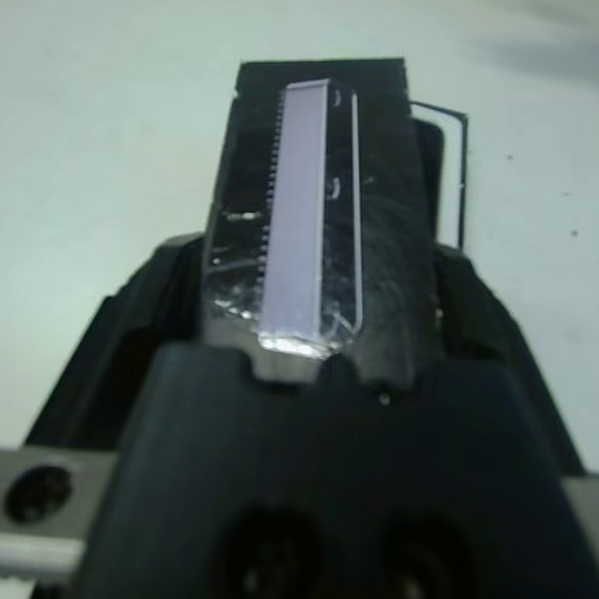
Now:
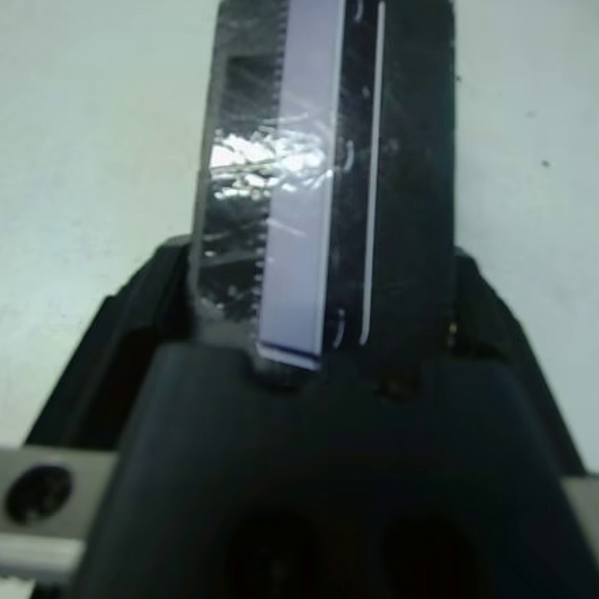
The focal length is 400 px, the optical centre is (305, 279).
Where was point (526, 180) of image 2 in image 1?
[539, 251]
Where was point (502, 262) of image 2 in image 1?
[510, 306]
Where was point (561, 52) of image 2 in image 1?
[584, 159]
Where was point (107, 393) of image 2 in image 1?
on the gripper
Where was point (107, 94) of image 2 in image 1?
hidden
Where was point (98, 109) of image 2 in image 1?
hidden
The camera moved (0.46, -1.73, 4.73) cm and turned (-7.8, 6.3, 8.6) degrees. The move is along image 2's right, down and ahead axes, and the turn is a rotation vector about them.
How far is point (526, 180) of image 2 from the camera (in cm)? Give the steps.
Same point in image 1: (539, 251)
Lens distortion: small
Corrected for the turn = (539, 251) rotated by (7.8, -6.3, -8.6) degrees = (478, 168)
Disparity in x = 478 - 526 = -48 px
Pixels from centre = 478 - 305 = 173 px
Depth = (focal length × move right - pixels from centre × move ahead) / disparity = (400 × 0.46 - 173 × 4.73) / (-48) = (184 - 818.29) / (-48) = -634.29 / (-48) = 13.2 cm
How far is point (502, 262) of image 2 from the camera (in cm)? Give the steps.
Same point in image 1: (510, 306)
Lens distortion: small
Corrected for the turn = (510, 306) rotated by (7.8, -6.3, -8.6) degrees = (456, 225)
Disparity in x = 456 - 502 = -46 px
Pixels from centre = 456 - 305 = 151 px
Depth = (focal length × move right - pixels from centre × move ahead) / disparity = (400 × 0.46 - 151 × 4.73) / (-46) = (184 - 714.23) / (-46) = -530.23 / (-46) = 11.5 cm
